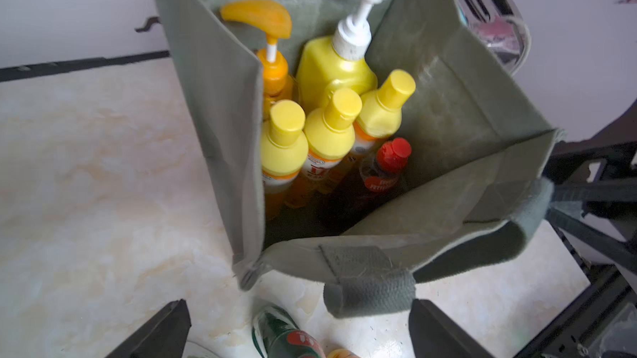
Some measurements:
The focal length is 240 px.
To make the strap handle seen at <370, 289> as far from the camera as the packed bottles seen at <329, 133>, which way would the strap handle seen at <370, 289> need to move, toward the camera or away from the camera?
away from the camera
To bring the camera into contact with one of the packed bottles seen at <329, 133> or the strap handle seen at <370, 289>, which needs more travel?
the packed bottles
